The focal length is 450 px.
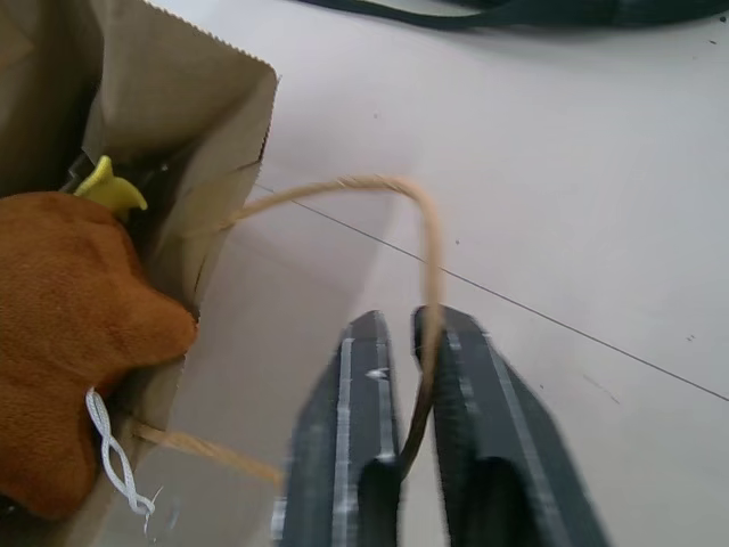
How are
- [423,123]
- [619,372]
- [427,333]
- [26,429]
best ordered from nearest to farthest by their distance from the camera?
1. [427,333]
2. [26,429]
3. [619,372]
4. [423,123]

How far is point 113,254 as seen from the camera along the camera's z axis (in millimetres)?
149

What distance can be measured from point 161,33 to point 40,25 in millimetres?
68

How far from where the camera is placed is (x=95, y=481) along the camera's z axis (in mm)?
140

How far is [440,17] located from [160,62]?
0.772ft

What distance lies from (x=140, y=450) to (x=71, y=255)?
67 mm

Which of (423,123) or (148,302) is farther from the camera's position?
(423,123)

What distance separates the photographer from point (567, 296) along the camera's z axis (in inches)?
8.15

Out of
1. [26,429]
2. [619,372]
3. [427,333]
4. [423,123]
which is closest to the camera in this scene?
[427,333]

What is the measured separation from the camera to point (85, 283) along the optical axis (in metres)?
0.138

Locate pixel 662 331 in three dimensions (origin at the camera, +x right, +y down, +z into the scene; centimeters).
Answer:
(13.3, 2.5, 19.3)

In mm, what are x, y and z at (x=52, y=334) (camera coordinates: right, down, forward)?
(-91, 18, 133)

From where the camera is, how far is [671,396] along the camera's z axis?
7.07 inches

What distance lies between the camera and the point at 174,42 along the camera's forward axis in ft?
0.506

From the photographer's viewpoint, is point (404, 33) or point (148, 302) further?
point (404, 33)

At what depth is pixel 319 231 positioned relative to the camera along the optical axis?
243 millimetres

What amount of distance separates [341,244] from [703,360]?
0.170 m

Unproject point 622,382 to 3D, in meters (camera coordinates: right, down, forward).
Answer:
(0.110, 0.045, 0.185)

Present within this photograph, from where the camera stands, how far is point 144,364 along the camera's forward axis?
142 millimetres

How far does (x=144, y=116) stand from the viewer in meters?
0.182

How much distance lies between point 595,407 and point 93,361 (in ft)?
0.609

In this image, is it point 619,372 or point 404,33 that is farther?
point 404,33

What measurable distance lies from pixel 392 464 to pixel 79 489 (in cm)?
12.4
